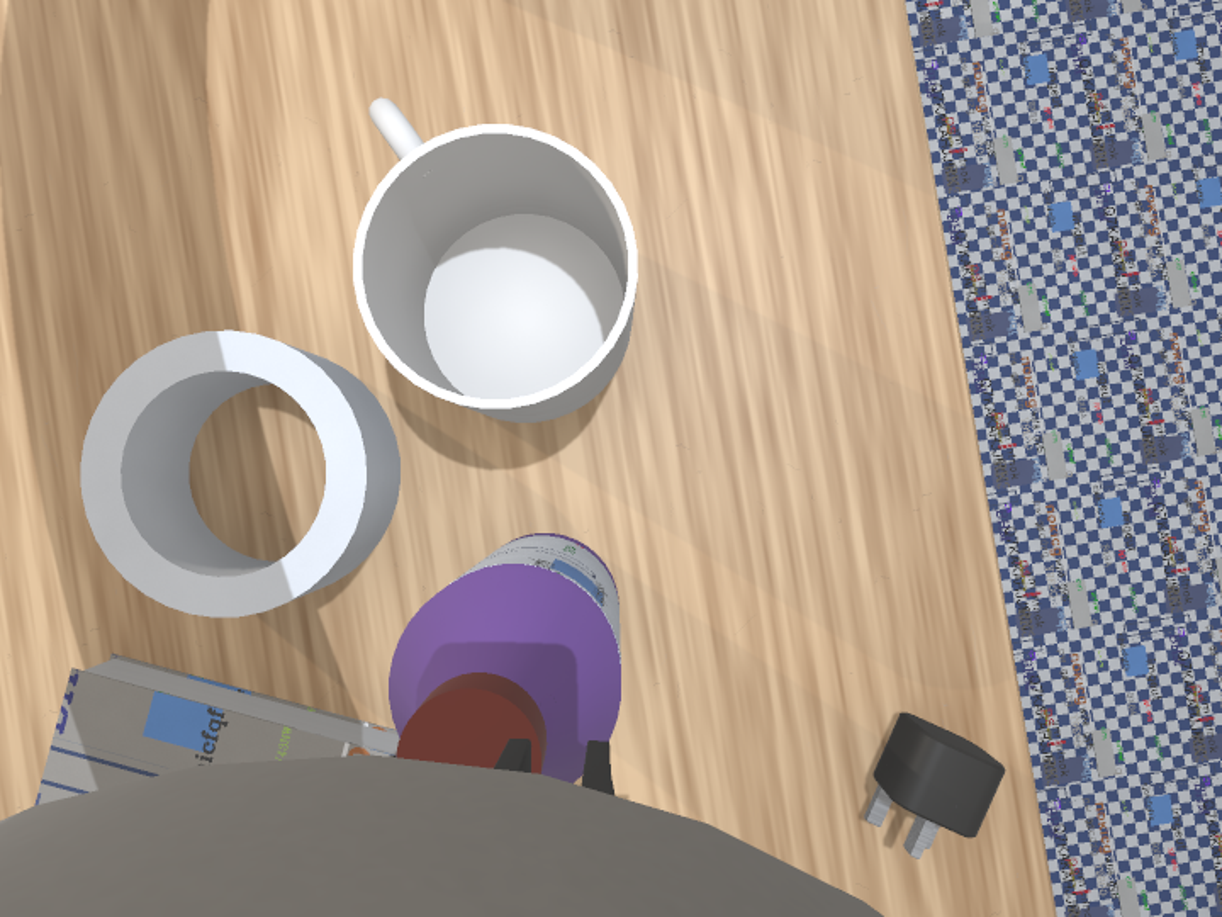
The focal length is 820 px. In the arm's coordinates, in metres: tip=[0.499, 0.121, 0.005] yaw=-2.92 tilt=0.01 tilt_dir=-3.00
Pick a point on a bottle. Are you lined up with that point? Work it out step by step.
Bottle: pixel (521, 644)
Going straight down, the gripper lands at: (578, 668)
Error right in the image ≈ -0.013 m
Error up in the image ≈ 0.008 m
Image right, in the arm's axes = (cos(yaw), sin(yaw)) = (cos(-2.92), sin(-2.92)) = (-0.976, -0.220)
Image up, in the arm's axes = (-sin(yaw), cos(yaw)) = (0.220, -0.976)
Move = error right × image right + error up × image up = -0.013 × (-0.976, -0.220) + 0.008 × (0.220, -0.976) = (0.014, -0.005) m
New position = tip + move = (0.499, 0.121) + (0.014, -0.005) = (0.513, 0.116) m
Distance to move = √(0.014² + (-0.005)²) = 0.015 m
Lined up (within 0.02 m)? 0.015 < 0.02, so yes
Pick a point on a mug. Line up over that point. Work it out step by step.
Mug: pixel (496, 269)
Going straight down, the gripper lands at: (578, 668)
Error right in the image ≈ -0.043 m
Error up in the image ≈ 0.133 m
Image right, in the arm's axes = (cos(yaw), sin(yaw)) = (cos(-2.92), sin(-2.92)) = (-0.976, -0.220)
Image up, in the arm's axes = (-sin(yaw), cos(yaw)) = (0.220, -0.976)
Move = error right × image right + error up × image up = -0.043 × (-0.976, -0.220) + 0.133 × (0.220, -0.976) = (0.071, -0.120) m
New position = tip + move = (0.499, 0.121) + (0.071, -0.120) = (0.570, 0.001) m
Distance to move = √(0.071² + (-0.120)²) = 0.139 m
Lined up already (within 0.02 m)? 0.139 ≥ 0.02, so no
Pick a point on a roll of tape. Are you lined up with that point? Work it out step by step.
Roll of tape: pixel (156, 483)
Going straight down, the gripper lands at: (578, 668)
Error right in the image ≈ -0.173 m
Error up in the image ≈ 0.041 m
Image right, in the arm's axes = (cos(yaw), sin(yaw)) = (cos(-2.92), sin(-2.92)) = (-0.976, -0.220)
Image up, in the arm's axes = (-sin(yaw), cos(yaw)) = (0.220, -0.976)
Move = error right × image right + error up × image up = -0.173 × (-0.976, -0.220) + 0.041 × (0.220, -0.976) = (0.178, -0.002) m
New position = tip + move = (0.499, 0.121) + (0.178, -0.002) = (0.677, 0.119) m
Distance to move = √(0.178² + (-0.002)²) = 0.178 m
Lined up (within 0.02 m)? 0.178 ≥ 0.02, so no
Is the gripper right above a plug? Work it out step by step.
Plug: pixel (934, 781)
Going straight down, the gripper lands at: (578, 668)
Error right in the image ≈ 0.132 m
Error up in the image ≈ -0.068 m
Image right, in the arm's axes = (cos(yaw), sin(yaw)) = (cos(-2.92), sin(-2.92)) = (-0.976, -0.220)
Image up, in the arm's axes = (-sin(yaw), cos(yaw)) = (0.220, -0.976)
Move = error right × image right + error up × image up = 0.132 × (-0.976, -0.220) + (-0.068) × (0.220, -0.976) = (-0.144, 0.037) m
New position = tip + move = (0.499, 0.121) + (-0.144, 0.037) = (0.355, 0.158) m
Distance to move = √((-0.144)² + 0.037²) = 0.149 m
Lined up (within 0.02 m)? 0.149 ≥ 0.02, so no
